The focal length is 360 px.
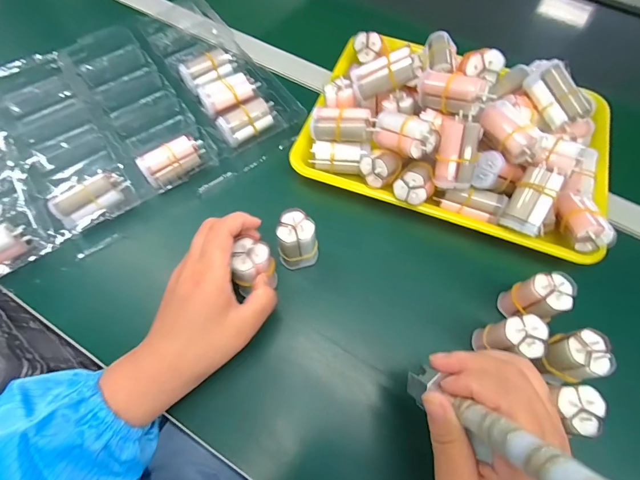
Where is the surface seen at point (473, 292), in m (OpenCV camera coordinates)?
(0.169, 0.057, 0.394)

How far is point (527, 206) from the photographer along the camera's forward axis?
0.344m

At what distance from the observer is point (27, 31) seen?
77.8 cm

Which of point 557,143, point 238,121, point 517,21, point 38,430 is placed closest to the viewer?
point 38,430

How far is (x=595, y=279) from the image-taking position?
0.476 metres

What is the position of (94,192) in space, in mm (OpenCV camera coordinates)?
(-231, -48, 367)

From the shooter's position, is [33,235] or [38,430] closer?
[38,430]

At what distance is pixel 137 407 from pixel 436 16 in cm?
224.3

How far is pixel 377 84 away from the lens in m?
0.379

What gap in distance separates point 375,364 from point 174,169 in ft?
1.055

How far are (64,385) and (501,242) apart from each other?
430 mm

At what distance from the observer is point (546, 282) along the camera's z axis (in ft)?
0.986

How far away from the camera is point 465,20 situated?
1.917 m

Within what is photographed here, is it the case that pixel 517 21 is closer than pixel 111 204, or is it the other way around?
pixel 111 204

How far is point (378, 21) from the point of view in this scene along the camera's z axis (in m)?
1.886

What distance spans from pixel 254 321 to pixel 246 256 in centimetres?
5.7

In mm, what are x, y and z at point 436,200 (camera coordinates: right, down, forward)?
(125, -43, 386)

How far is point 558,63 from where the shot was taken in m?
0.362

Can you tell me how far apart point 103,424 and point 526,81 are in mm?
490

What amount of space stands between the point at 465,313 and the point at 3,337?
52.0 cm

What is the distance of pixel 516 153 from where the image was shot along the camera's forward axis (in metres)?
0.341

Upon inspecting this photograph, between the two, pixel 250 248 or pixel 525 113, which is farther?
pixel 525 113

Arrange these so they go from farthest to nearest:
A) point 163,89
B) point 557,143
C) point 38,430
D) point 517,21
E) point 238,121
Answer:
point 517,21 > point 163,89 > point 238,121 > point 557,143 > point 38,430
